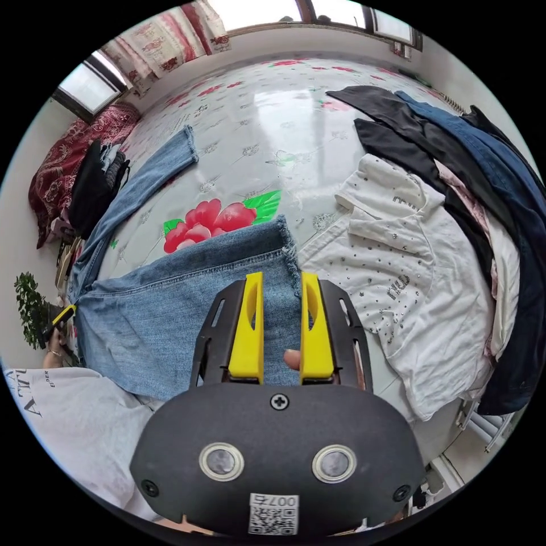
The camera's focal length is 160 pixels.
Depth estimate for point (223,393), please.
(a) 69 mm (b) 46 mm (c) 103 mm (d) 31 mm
b
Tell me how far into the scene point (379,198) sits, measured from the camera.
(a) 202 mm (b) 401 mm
a
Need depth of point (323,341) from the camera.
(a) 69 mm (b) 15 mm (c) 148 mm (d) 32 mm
a
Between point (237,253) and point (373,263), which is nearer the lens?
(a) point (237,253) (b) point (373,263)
b
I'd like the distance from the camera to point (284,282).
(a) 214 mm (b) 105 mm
a
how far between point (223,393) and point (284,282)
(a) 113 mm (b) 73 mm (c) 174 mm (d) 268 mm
c
